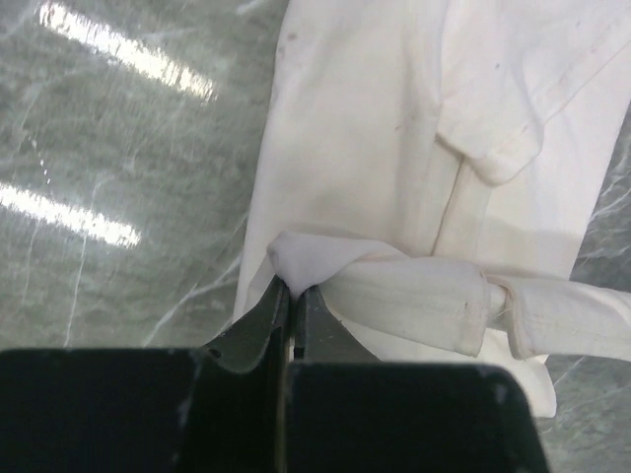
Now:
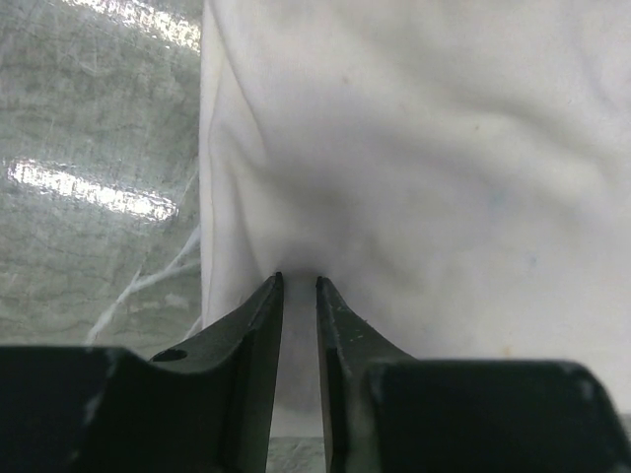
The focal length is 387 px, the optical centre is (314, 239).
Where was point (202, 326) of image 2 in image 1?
[231, 323]
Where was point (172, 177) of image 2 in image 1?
[226, 224]
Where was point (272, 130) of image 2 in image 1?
[293, 200]
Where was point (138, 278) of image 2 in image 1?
[195, 288]
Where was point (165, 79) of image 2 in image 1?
[230, 166]
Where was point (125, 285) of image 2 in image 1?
[186, 292]
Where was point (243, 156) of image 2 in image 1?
[273, 214]
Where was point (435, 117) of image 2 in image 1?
[389, 197]
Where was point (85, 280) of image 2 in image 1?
[160, 288]
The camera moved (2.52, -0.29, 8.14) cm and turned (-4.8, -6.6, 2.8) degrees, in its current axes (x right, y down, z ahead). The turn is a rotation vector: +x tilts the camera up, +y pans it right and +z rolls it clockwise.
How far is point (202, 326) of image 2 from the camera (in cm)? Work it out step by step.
Match in image 1: (231, 323)
Lens distortion: small
Without the rotation = (231, 323) rotated by (4.8, 6.6, -2.8) degrees = (281, 291)
Shift in x = 281 − 202 = 79 px
Pixels from centre = 281 − 314 = -33 px
Depth = (focal length × move right − pixels from centre × move ahead) / shift = (387 × 2.52 − (-33) × 8.14) / 79 = (975.24 − (-268.62)) / 79 = 1243.86 / 79 = 15.7 cm
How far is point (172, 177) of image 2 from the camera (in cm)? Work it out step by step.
Match in image 1: (226, 224)
Lens distortion: small
Without the rotation = (226, 224) rotated by (4.8, 6.6, -2.8) degrees = (270, 195)
Shift in x = 270 − 172 = 98 px
Pixels from centre = 270 − 314 = -44 px
Depth = (focal length × move right − pixels from centre × move ahead) / shift = (387 × 2.52 − (-44) × 8.14) / 98 = (975.24 − (-358.16)) / 98 = 1333.4 / 98 = 13.6 cm
